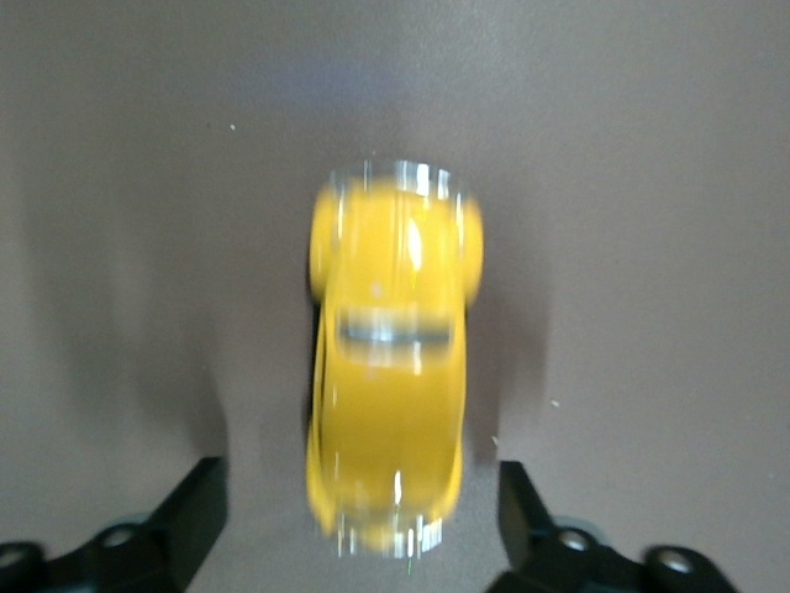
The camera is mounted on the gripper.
Measured against the claw, the yellow beetle car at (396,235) lies right.
The distance between the lens and the yellow beetle car is 4.7 in.
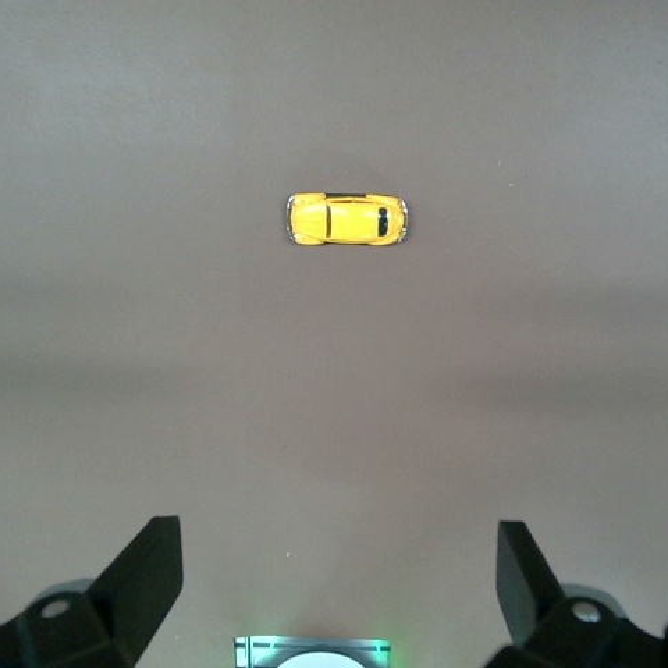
Measured against the claw, the yellow beetle car lies left.
The distance between the lens and the yellow beetle car is 19.3 in.
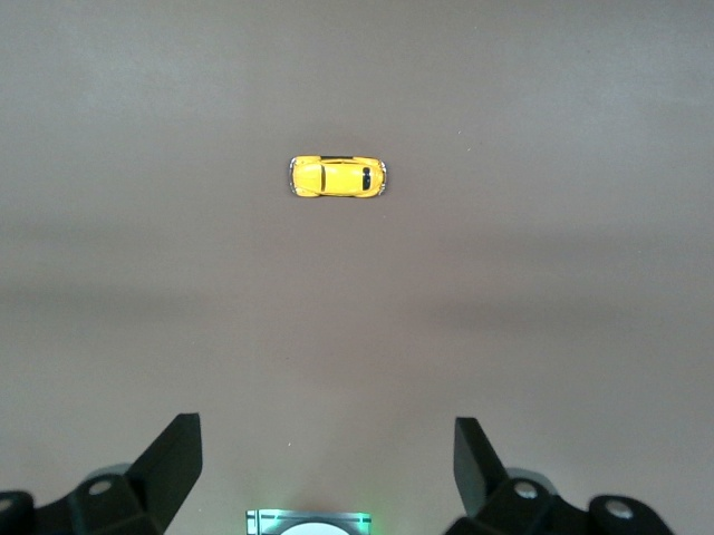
Measured against the claw, the yellow beetle car lies left.
The distance between the lens and the yellow beetle car is 19.4 in.
